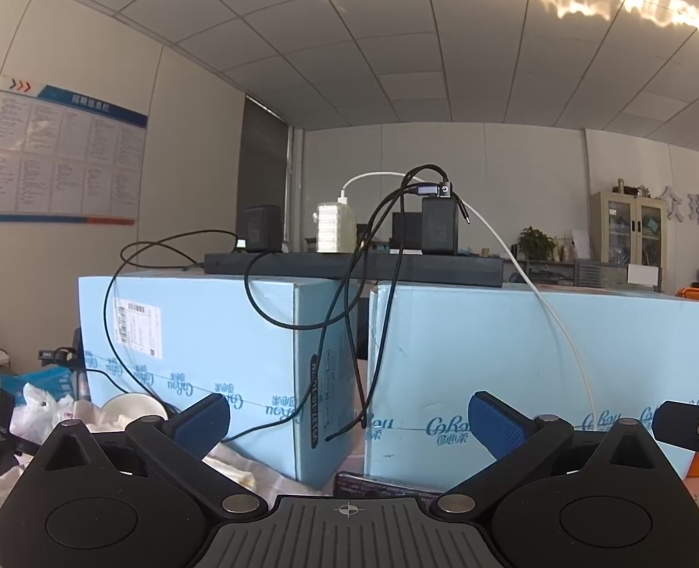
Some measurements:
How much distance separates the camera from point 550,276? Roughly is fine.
Approx. 318 cm.
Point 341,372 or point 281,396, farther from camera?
Point 341,372.
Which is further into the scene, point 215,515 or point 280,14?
Point 280,14.
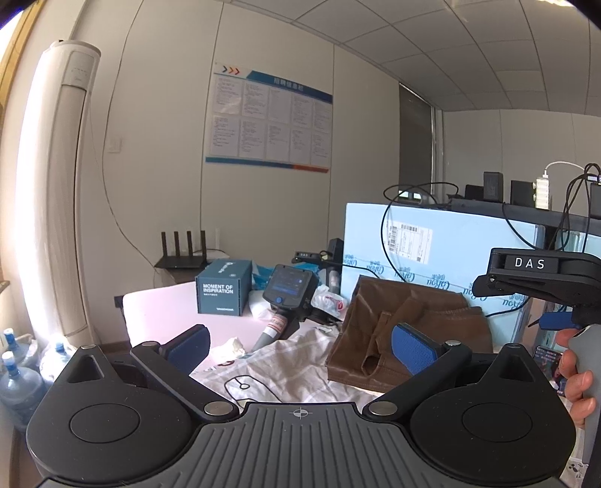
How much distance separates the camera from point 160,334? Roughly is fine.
Approx. 54 cm.
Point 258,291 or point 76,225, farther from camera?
Point 76,225.
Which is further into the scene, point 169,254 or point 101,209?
Point 169,254.
